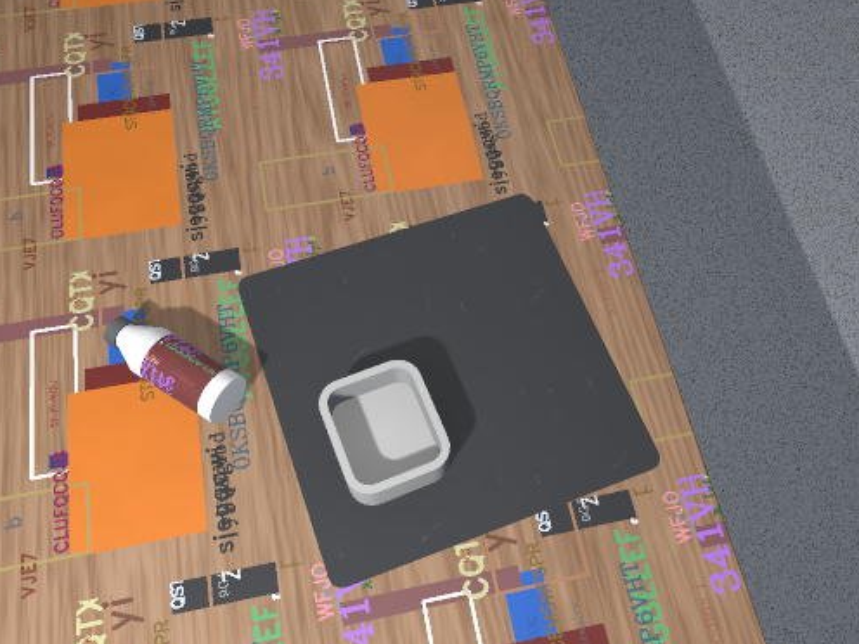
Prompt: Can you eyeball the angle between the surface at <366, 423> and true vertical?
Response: 90°

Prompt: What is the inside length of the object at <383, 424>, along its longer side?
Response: 9.9 centimeters

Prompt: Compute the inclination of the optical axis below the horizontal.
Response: 64°

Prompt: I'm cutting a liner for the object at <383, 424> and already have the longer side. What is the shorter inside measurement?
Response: 8.4 centimeters

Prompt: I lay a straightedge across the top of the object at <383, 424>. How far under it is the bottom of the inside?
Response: 3.8 centimeters

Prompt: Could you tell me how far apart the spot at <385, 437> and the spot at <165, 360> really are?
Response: 21.8 centimeters

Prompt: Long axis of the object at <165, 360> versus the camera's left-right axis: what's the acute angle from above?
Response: 33°

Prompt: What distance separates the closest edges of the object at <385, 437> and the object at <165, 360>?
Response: 7.9 centimeters

